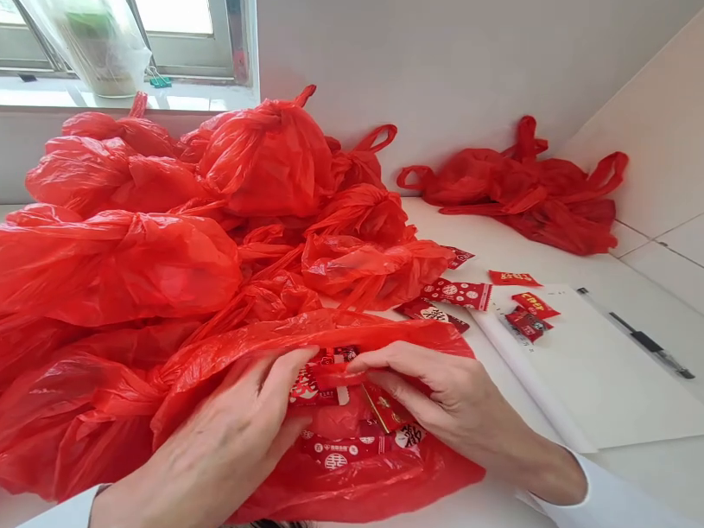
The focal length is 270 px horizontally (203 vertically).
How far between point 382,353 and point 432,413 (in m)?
0.055

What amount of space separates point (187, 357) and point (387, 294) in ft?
0.725

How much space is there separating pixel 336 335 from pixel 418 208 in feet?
1.408

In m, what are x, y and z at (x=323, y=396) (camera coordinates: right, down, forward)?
(-0.024, 0.152, 0.223)

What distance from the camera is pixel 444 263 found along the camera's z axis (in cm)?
34.8

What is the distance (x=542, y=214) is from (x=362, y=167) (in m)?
0.312

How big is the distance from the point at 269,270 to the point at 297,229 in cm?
9.2

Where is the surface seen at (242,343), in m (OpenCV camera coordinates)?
(-0.074, 0.071, 0.169)

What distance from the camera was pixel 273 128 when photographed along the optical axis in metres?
0.261

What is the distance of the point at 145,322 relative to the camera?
0.669 feet

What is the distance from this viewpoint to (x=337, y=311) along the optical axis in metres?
0.266

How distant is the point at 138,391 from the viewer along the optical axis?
136mm

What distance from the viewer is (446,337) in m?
0.243

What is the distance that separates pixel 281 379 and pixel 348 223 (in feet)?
0.849

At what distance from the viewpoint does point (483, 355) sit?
0.311 m

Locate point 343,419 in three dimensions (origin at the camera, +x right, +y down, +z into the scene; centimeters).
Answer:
(-0.7, 17.3, 21.8)

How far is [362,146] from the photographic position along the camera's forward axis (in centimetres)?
42.6

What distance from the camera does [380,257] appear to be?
27.7 centimetres
